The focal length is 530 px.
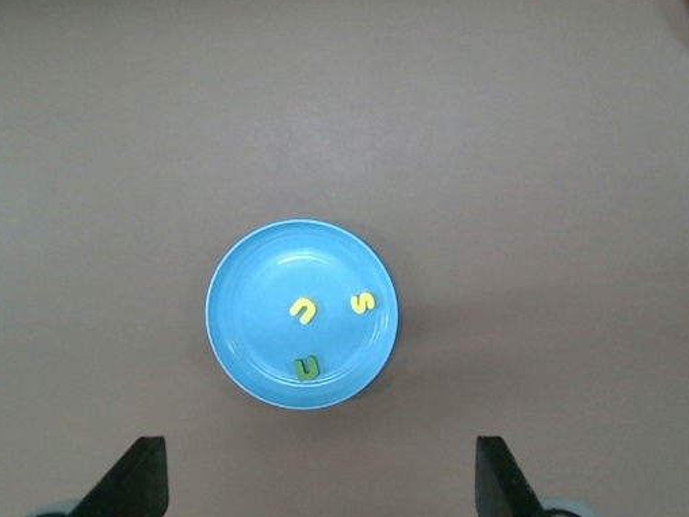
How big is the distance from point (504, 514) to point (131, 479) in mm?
89

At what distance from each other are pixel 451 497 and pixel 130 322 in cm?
39.8

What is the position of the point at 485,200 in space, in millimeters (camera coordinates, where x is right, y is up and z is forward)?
(148, 61, 547)

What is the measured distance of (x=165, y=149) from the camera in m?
0.554

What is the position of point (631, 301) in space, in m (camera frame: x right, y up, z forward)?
(0.306, -0.045, 0.550)

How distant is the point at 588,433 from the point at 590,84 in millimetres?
373

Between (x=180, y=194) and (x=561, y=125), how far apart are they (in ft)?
1.332

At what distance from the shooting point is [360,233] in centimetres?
55.4

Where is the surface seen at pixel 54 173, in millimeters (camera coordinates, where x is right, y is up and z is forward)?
(-309, 90, 561)

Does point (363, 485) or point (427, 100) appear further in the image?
point (363, 485)

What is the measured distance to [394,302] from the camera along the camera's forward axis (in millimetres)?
533

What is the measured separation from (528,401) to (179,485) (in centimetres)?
39.3

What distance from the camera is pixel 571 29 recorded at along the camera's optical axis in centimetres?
53.0

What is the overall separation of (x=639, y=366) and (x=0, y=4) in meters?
0.779

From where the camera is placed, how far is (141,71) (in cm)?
54.9

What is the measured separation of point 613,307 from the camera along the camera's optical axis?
1.810ft

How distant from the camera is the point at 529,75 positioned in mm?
535

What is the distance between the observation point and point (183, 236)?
1.841 feet

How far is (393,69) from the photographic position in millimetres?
539
